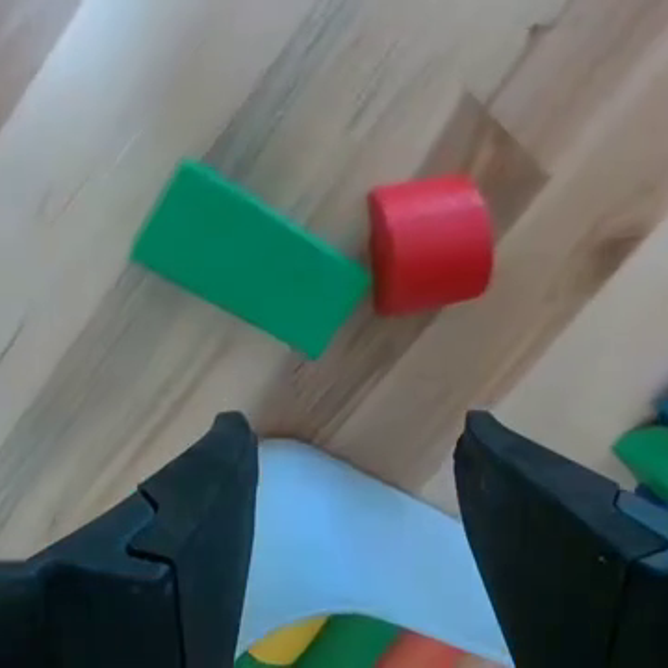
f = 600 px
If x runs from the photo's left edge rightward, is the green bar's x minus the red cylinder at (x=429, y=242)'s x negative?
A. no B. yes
B
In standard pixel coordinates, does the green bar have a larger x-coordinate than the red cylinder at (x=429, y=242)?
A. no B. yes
A
